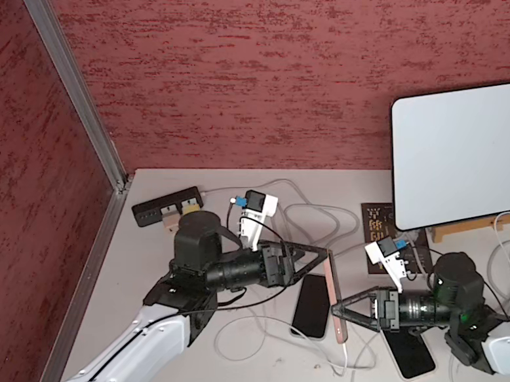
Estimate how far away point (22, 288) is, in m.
0.883
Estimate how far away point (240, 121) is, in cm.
113.5
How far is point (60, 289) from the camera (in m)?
1.014
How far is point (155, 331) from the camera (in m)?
0.557
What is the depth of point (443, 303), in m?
0.699
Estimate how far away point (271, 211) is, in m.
0.731
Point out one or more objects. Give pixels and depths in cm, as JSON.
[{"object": "white tablet panel", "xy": [509, 142], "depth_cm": 104.3}, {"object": "black power strip", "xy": [149, 212], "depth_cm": 111.5}, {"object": "wooden tablet stand", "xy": [438, 233], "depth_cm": 108.1}]
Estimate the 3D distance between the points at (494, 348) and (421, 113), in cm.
49.8
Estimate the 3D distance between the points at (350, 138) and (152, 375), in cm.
78.3
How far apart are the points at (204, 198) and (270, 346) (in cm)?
42.1
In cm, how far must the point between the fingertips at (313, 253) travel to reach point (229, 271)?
14.8
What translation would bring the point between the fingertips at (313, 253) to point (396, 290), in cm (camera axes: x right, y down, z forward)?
12.5, 5.0, -6.8
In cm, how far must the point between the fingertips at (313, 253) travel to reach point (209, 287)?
18.8
